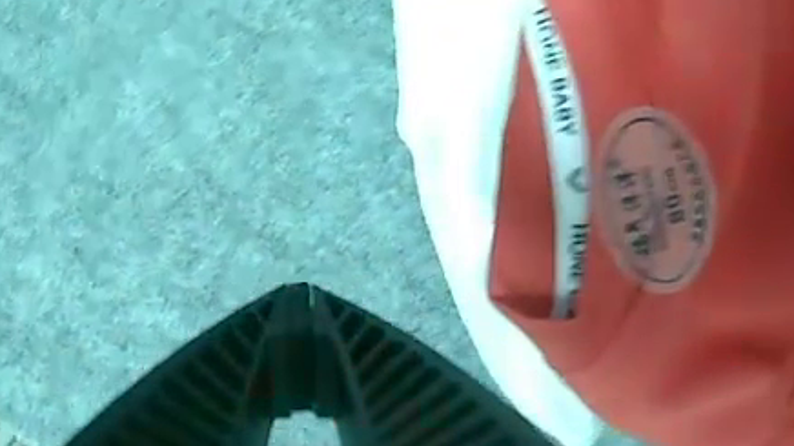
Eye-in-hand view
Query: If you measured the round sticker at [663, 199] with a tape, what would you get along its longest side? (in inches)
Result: The object referred to as the round sticker at [663, 199] is roughly 1.4 inches long.
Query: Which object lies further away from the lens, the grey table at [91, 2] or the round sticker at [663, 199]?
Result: Depth comparison of the grey table at [91, 2] and the round sticker at [663, 199]: the farther is the grey table.
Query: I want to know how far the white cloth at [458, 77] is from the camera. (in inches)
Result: Relative to the camera, the white cloth at [458, 77] sits at a depth of 7.7 inches.
